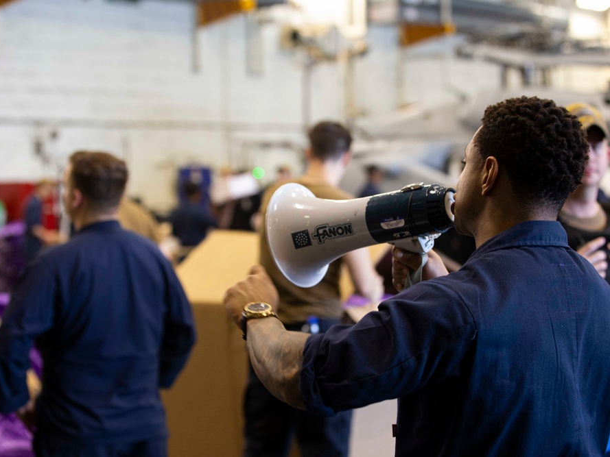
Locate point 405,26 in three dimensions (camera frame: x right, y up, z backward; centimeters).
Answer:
(231, 467, -1513)

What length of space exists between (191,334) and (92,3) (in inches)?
430

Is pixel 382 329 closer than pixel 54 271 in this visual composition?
Yes

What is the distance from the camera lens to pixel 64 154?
11852mm

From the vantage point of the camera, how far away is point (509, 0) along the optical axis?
16.8 metres

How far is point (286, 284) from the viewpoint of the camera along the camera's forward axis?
2646 millimetres

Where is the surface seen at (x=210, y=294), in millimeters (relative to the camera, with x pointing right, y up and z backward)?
(-474, -329, -3262)

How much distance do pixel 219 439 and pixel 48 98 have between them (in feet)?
32.1

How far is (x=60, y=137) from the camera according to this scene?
11641 mm

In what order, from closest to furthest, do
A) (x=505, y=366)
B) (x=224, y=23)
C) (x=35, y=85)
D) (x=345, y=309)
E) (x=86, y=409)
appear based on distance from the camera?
1. (x=505, y=366)
2. (x=86, y=409)
3. (x=345, y=309)
4. (x=35, y=85)
5. (x=224, y=23)

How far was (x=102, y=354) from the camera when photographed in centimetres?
218

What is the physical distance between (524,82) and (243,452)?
7.40 metres

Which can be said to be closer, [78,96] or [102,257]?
[102,257]

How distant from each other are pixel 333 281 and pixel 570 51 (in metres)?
7.82

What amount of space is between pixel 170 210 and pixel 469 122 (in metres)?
7.20

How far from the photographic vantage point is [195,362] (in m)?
3.26

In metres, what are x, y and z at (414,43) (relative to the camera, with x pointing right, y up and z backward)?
(2.58, 4.36, -15.43)

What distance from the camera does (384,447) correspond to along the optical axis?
1.51 metres

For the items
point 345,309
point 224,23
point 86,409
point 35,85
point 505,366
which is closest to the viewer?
point 505,366

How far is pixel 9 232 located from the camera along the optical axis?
7911mm

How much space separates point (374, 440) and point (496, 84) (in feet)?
55.2

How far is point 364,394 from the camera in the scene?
101 centimetres

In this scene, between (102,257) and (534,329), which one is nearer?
(534,329)
